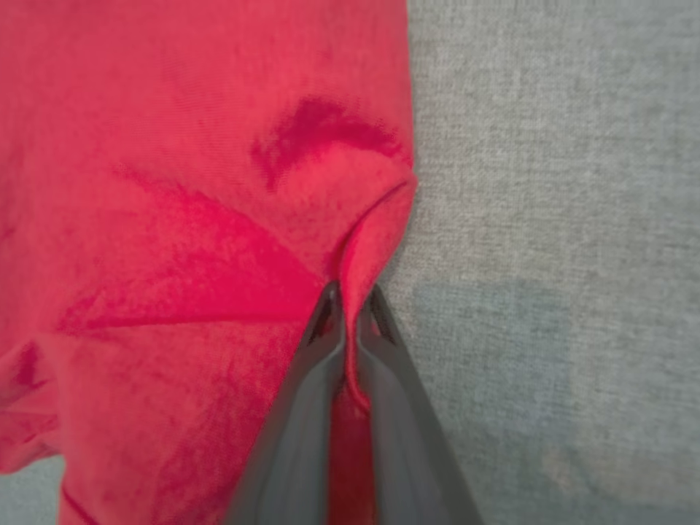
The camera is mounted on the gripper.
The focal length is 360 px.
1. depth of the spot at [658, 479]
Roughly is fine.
Maybe 8 centimeters.
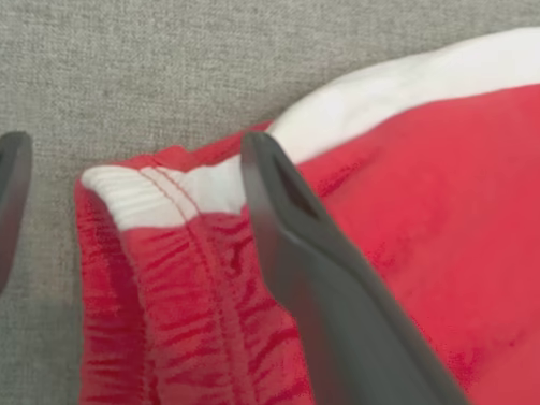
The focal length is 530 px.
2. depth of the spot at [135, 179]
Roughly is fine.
Maybe 13 centimeters.
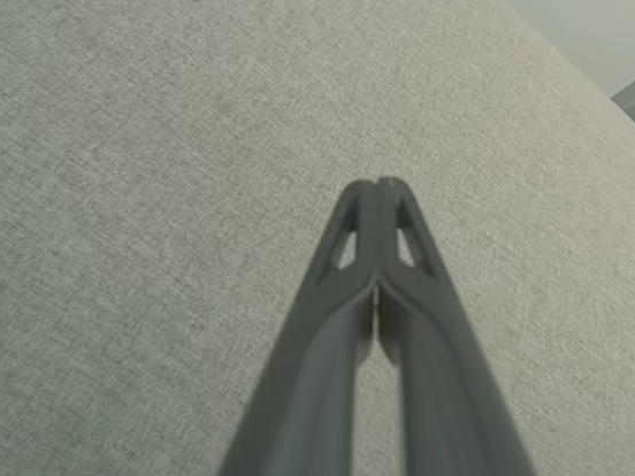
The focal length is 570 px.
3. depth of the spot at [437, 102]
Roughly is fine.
Maybe 28 centimeters.
